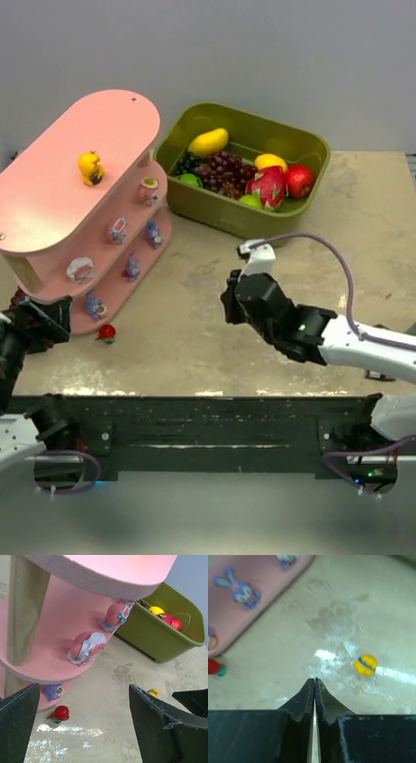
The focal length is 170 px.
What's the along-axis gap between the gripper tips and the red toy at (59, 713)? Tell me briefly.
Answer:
7.6 centimetres ahead.
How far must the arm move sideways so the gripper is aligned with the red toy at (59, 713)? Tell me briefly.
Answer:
I'd say 6.2 centimetres left.
